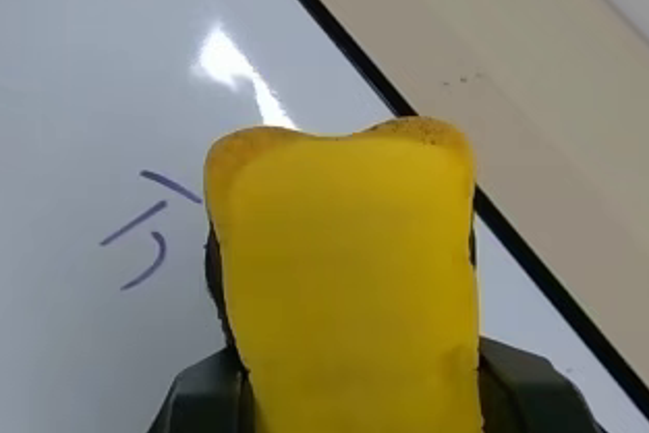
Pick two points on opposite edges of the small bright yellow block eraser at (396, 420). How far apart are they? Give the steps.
True size: about 2.3 cm
Edges: (255, 431), (480, 414)
Size in pixels = sqrt((480 - 255)^2 + (431 - 414)^2) = 226 px
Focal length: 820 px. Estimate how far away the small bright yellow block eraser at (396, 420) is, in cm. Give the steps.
Distance from the camera = focal length * true size / size in pixels = 820 * 2.3 / 226 = 8.3 cm
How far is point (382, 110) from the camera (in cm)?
22.6
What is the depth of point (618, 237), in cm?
22.5
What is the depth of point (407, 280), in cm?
8.6
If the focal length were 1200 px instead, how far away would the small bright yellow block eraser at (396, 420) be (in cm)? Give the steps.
Distance from the camera = focal length * true size / size in pixels = 1200 * 2.3 / 226 = 12.2 cm
